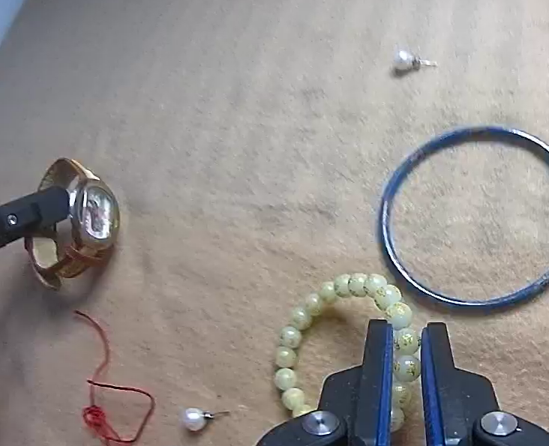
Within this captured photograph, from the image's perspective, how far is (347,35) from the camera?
0.691ft

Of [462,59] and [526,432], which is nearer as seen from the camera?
[526,432]

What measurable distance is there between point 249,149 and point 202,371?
0.099 meters

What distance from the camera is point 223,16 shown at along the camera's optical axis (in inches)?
10.51

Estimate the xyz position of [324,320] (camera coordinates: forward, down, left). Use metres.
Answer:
(0.161, 0.034, -0.017)

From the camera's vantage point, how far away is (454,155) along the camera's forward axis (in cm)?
16.1

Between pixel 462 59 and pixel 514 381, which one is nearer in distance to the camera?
pixel 514 381

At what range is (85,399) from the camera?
0.671 ft

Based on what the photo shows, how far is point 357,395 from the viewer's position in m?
0.089

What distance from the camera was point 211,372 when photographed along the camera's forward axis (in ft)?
0.576

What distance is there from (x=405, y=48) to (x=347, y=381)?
154mm

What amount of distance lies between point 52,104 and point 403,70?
0.917 feet

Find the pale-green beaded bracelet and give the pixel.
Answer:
(346, 336)

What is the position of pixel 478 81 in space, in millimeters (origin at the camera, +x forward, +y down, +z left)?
(167, -58, -81)

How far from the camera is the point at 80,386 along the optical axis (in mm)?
209

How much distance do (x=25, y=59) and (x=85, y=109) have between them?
0.198 metres

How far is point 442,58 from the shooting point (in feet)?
0.590

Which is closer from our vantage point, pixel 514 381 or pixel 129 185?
pixel 514 381
